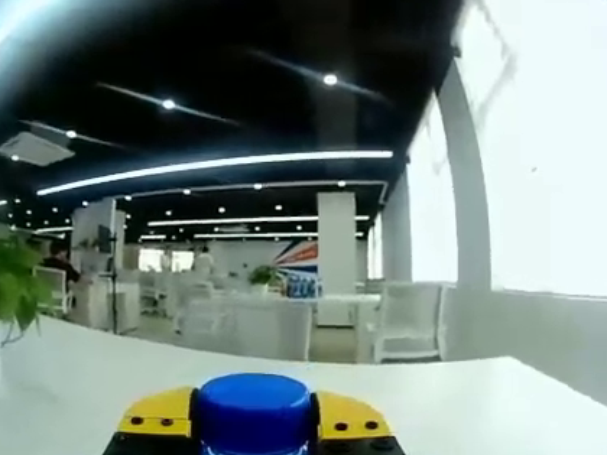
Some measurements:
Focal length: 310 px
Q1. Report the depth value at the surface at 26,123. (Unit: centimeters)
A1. 238.3 cm

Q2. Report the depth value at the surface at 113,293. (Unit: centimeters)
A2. 334.0 cm

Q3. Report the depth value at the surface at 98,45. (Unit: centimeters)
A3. 183.8 cm

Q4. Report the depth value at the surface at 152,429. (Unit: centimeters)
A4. 6.4 cm

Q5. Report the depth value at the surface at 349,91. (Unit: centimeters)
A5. 297.2 cm

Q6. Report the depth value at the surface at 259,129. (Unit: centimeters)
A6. 351.1 cm

